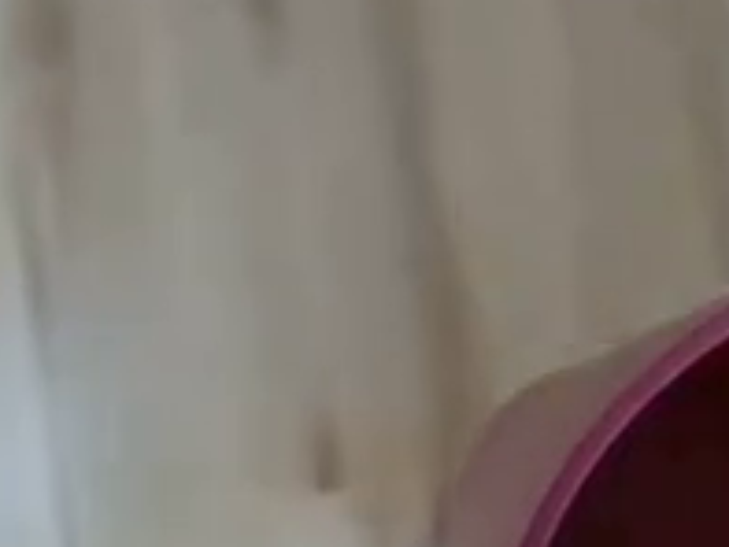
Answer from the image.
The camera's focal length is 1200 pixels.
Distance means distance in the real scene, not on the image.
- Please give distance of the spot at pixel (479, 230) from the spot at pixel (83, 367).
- Approximately 13.3 centimeters.
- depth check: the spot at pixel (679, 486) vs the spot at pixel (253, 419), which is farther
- The spot at pixel (253, 419).
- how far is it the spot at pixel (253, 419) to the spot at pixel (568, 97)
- Approximately 14.8 centimeters.
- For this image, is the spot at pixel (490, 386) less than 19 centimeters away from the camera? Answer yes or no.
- No.
